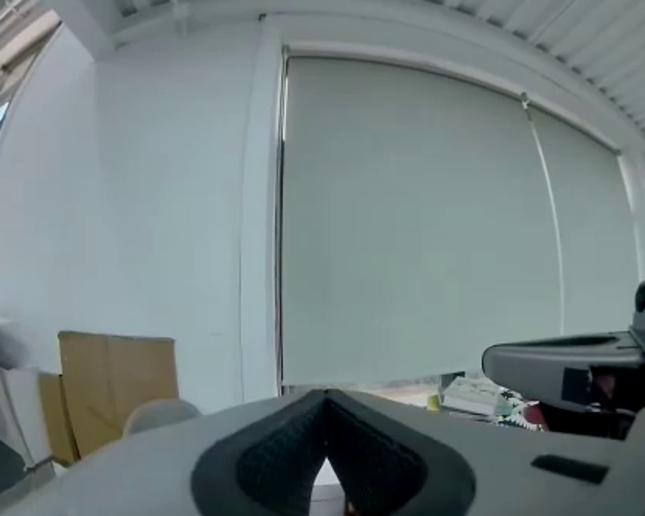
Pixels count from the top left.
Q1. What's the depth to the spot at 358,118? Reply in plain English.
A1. The spot at 358,118 sits about 114.3 cm away.

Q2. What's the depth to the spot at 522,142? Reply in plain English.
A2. The spot at 522,142 sits about 122.1 cm away.

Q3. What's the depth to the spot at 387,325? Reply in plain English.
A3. The spot at 387,325 sits about 101.5 cm away.

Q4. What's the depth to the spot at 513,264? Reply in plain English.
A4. The spot at 513,264 sits about 110.3 cm away.

